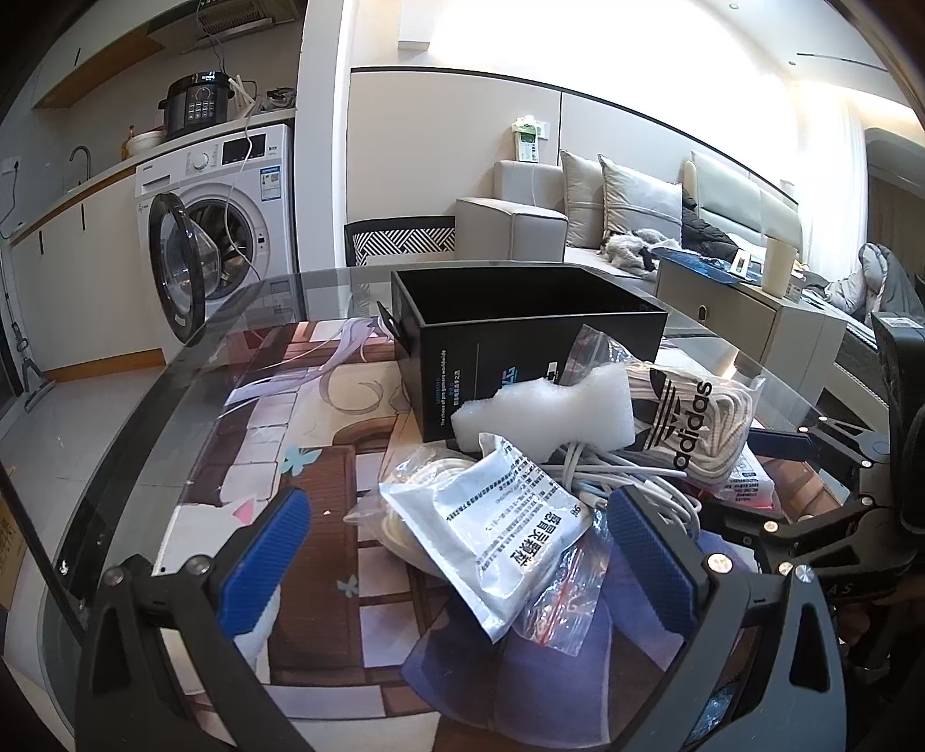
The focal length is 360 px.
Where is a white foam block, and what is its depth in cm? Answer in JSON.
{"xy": [537, 416], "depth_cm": 17.0}
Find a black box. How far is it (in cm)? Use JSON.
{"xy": [473, 330], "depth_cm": 17.7}
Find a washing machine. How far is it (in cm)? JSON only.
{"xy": [217, 199], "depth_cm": 82.2}
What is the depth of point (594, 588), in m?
0.12
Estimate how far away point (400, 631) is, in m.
0.11
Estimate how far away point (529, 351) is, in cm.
19.2
